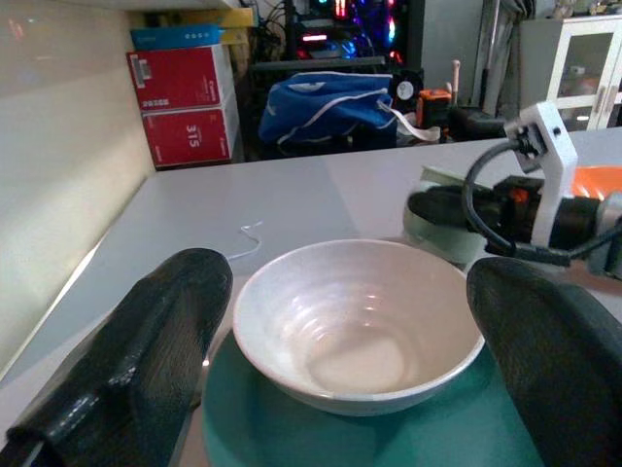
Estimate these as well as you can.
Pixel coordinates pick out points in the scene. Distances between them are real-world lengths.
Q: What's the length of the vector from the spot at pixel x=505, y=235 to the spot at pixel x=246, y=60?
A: 0.993 metres
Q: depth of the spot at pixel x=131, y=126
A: 0.681 metres
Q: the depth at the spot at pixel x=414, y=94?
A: 1.019 metres
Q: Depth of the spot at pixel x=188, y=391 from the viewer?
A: 0.078 metres
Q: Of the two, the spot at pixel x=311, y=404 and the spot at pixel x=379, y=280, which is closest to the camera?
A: The spot at pixel x=311, y=404
